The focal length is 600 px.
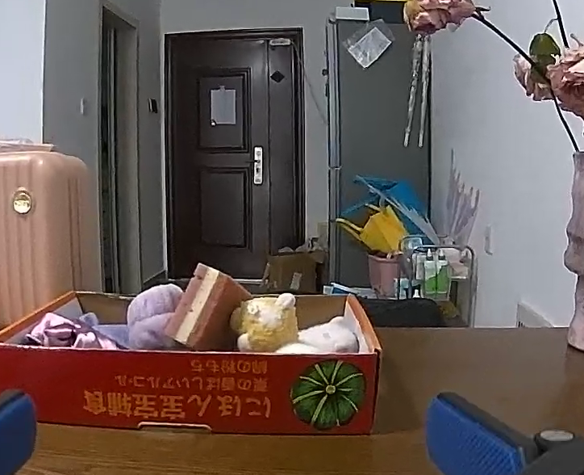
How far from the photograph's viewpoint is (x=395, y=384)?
57.8cm

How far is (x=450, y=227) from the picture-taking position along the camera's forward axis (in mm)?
2651

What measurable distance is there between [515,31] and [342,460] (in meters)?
1.55

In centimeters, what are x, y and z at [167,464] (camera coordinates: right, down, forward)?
(-8.7, 16.3, 40.4)

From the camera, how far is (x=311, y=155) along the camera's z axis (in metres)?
4.95

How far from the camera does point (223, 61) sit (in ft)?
16.06

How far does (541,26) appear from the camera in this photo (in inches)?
54.71

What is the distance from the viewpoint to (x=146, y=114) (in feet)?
14.88

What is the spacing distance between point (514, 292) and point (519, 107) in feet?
1.77

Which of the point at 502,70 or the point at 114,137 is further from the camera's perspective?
the point at 114,137

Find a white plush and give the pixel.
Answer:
(329,337)

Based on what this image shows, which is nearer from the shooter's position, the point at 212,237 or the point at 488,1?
the point at 488,1

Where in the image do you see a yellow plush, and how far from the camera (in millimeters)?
(262, 321), 502 millimeters

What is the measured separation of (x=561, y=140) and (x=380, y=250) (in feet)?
5.20

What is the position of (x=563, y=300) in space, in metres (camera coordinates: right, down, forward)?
(0.649, 0.143, 1.324)

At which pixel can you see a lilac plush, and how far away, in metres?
(156,311), 0.517 metres

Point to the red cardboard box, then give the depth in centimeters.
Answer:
(184, 400), 45.5 centimeters

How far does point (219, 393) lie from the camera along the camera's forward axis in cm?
45.4

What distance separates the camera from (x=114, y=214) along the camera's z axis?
3994 mm

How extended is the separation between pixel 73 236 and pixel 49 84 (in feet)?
8.09

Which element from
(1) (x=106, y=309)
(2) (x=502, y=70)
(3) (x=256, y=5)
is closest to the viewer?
(1) (x=106, y=309)

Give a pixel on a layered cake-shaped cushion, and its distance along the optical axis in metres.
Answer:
[208, 315], 0.498 metres
